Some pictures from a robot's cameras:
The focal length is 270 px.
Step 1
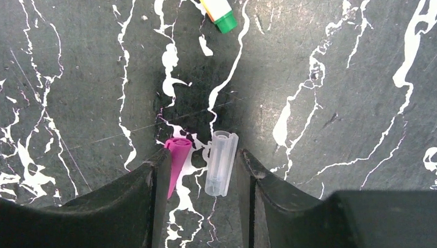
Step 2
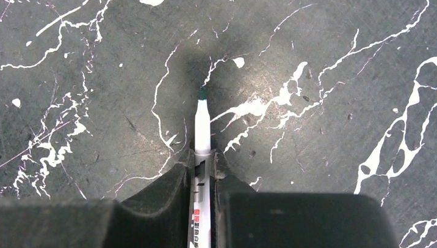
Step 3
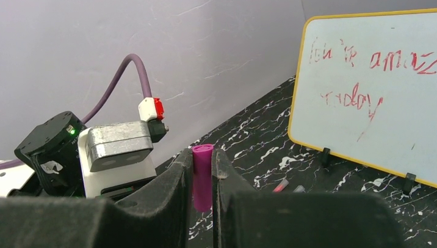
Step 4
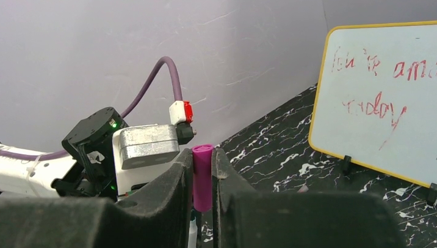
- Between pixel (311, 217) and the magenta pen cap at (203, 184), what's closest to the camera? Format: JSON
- {"result": "pixel (311, 217)"}
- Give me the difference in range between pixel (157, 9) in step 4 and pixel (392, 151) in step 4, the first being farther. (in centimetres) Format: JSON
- {"result_cm": 13.7}
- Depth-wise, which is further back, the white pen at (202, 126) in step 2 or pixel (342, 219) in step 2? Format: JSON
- {"result": "white pen at (202, 126) in step 2"}
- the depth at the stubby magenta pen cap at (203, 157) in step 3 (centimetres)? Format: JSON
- {"result_cm": 14.2}
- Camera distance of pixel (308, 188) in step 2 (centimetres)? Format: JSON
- {"result_cm": 15.7}
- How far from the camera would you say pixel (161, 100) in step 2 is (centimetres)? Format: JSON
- {"result_cm": 14.6}
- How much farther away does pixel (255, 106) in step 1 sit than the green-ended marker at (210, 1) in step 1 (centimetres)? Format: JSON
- {"result_cm": 2.9}
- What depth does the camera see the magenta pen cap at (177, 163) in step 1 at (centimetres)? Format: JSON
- {"result_cm": 16.0}
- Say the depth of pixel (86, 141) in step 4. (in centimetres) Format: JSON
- {"result_cm": 25.5}
